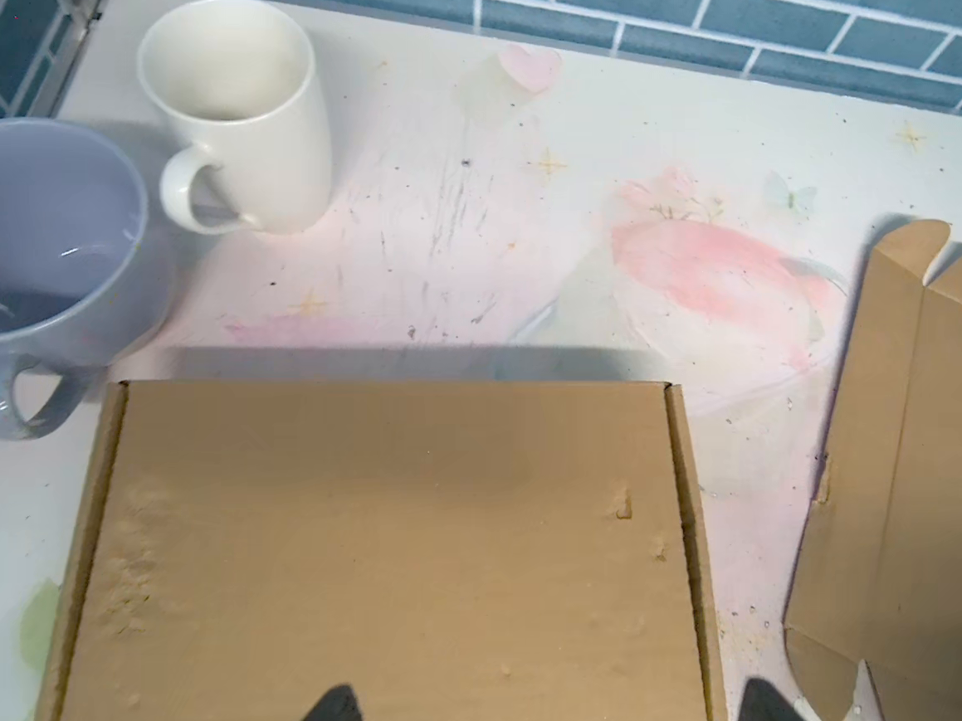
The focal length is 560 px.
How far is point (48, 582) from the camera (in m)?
0.281
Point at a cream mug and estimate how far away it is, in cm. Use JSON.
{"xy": [226, 62], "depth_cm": 31.2}
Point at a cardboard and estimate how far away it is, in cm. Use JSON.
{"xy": [441, 547], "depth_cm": 26.3}
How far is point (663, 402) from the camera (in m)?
0.306
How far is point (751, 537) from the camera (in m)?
0.341
